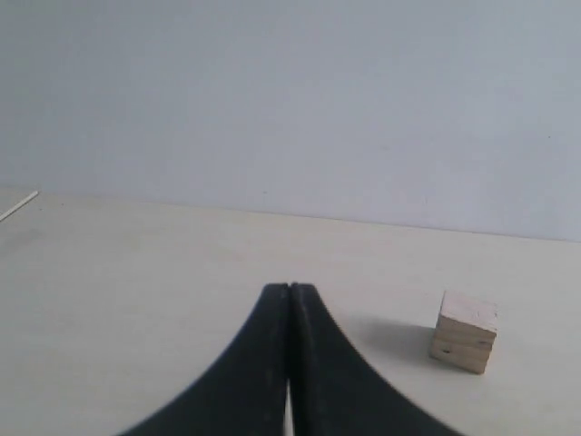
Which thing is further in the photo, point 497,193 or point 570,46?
point 497,193

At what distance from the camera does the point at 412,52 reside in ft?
1.965

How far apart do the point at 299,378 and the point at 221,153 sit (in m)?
0.594

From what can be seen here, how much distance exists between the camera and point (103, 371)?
38.2 centimetres

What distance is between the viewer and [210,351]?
0.415 m

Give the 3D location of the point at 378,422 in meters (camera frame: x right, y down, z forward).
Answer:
(0.012, 0.030, 0.061)

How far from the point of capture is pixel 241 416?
6.2cm

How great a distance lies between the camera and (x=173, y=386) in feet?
1.227

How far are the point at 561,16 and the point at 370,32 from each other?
9.56 inches

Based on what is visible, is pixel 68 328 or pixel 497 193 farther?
pixel 497 193

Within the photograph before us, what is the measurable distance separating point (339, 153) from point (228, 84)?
7.38 inches

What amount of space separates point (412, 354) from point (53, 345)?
13.14 inches

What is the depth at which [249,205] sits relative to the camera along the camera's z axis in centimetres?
69.9

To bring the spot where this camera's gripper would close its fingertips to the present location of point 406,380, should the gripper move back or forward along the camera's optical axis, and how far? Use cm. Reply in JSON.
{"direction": "forward", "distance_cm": 28.8}

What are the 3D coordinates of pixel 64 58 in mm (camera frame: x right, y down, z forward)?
(-301, -187, 608)

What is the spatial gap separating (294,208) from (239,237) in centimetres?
11.6

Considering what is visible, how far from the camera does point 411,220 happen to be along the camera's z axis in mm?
706

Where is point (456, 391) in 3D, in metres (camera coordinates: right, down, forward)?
(0.149, 0.172, 0.402)

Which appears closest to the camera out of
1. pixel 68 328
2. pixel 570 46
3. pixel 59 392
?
pixel 59 392

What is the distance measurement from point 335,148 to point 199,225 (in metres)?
0.228

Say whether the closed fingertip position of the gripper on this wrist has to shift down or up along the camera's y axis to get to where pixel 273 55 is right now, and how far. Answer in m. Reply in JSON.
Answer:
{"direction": "up", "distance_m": 0.222}

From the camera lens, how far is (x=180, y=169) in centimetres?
67.5

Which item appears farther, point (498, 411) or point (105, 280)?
point (105, 280)

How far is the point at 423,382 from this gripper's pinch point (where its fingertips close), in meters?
0.338

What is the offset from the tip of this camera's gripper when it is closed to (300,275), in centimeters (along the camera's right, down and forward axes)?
(1.3, 6.4, 42.9)

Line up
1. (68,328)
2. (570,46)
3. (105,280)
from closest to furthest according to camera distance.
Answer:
(68,328), (105,280), (570,46)

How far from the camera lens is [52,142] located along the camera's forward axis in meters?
0.659
